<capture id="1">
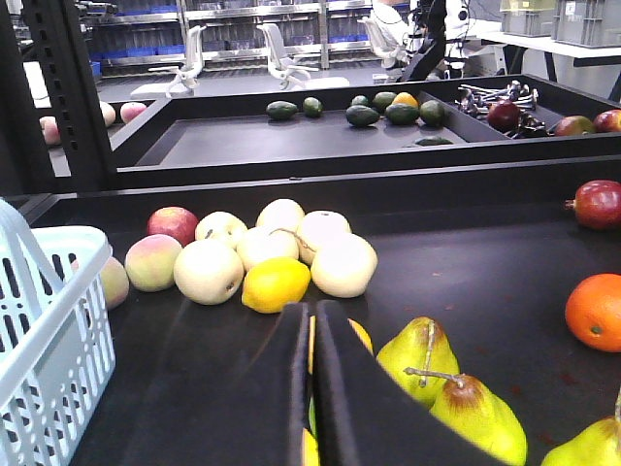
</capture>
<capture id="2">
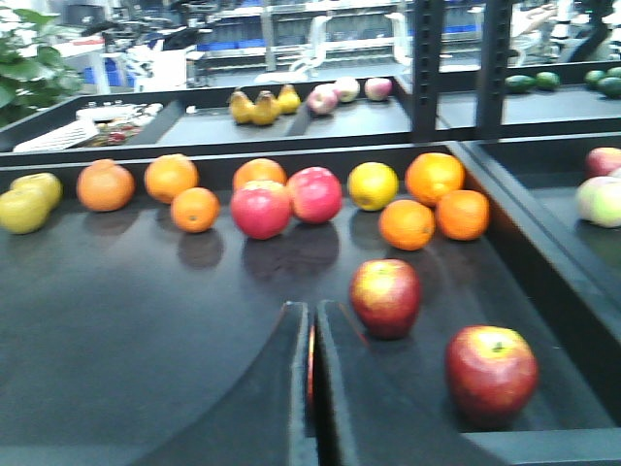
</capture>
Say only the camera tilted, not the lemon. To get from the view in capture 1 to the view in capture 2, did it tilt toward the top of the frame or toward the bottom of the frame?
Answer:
toward the bottom of the frame
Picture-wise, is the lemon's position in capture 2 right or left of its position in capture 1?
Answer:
right
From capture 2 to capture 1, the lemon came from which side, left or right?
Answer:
right
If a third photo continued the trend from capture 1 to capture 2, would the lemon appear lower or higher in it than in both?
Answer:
higher
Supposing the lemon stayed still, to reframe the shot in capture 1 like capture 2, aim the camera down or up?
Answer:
down
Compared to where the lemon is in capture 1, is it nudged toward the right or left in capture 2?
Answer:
right
